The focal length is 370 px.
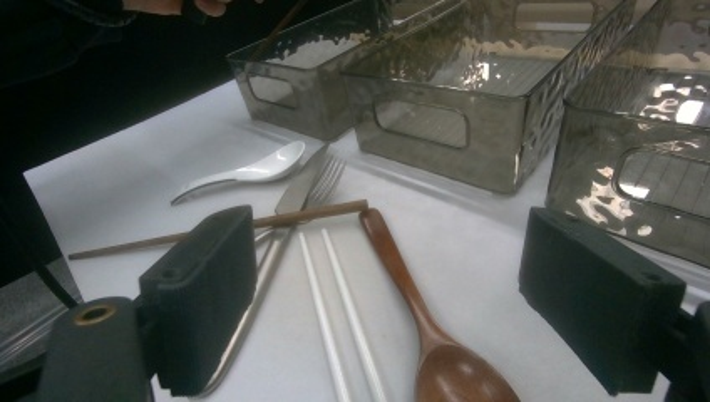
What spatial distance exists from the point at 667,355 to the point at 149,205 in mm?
369

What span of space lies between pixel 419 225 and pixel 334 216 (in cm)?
6.5

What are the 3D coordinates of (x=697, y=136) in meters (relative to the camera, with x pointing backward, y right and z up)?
(-0.156, 0.148, 0.028)

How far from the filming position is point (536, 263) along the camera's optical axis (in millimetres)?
91

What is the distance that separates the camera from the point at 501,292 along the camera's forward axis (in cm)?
20.2

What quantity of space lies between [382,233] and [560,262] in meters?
0.164

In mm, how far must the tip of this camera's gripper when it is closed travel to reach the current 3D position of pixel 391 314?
109

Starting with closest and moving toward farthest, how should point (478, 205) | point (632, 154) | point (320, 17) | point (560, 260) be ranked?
point (560, 260) < point (632, 154) < point (478, 205) < point (320, 17)

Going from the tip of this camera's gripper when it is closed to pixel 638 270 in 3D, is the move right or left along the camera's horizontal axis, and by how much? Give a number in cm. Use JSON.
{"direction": "right", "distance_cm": 4.3}

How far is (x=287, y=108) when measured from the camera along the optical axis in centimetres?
37.7

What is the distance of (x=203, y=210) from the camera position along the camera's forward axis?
12.46 inches

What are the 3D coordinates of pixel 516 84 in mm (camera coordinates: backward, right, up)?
(-389, 174, 125)

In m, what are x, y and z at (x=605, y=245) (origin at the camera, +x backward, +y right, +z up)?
(-0.074, 0.051, -0.009)

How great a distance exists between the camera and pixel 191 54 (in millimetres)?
1015

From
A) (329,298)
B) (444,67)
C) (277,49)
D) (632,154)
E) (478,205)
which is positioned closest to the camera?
(632,154)

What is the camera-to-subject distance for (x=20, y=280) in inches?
50.33

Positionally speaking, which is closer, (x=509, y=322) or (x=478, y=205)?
(x=509, y=322)

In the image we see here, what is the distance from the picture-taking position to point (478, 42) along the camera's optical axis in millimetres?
452

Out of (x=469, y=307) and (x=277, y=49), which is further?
(x=277, y=49)

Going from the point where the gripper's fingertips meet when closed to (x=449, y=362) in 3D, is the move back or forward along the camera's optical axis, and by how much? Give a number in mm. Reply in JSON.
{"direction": "forward", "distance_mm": 48}

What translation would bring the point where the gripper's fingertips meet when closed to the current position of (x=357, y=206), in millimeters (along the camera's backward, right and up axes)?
(-150, -7, 2)

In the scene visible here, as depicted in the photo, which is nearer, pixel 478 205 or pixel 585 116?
pixel 585 116

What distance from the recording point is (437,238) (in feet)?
0.794

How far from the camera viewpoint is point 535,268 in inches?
3.60

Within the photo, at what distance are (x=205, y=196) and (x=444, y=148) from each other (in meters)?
0.216

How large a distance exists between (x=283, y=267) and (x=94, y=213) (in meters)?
0.224

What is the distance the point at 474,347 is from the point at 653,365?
0.407 ft
